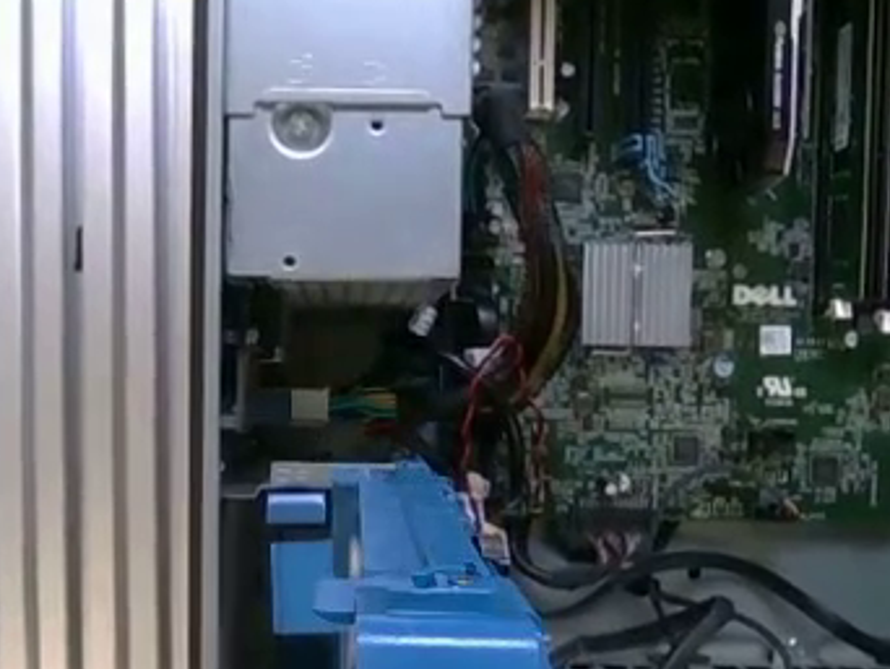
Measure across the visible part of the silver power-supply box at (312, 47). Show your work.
Physical size ≈ 6.4 cm
Edges: (227, 46), (469, 50)
Apparent size = √((469 − 227)² + (50 − 46)²) = 242 px
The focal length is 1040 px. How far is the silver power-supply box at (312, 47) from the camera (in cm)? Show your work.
Distance = focal length × physical size / apparent size = 1040 × 6.4 / 242 = 27.5 cm
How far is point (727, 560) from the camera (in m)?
0.435
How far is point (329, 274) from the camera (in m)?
0.273
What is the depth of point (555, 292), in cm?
34.9
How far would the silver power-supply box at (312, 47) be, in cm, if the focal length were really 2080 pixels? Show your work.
Distance = focal length × physical size / apparent size = 2080 × 6.4 / 242 = 55.0 cm
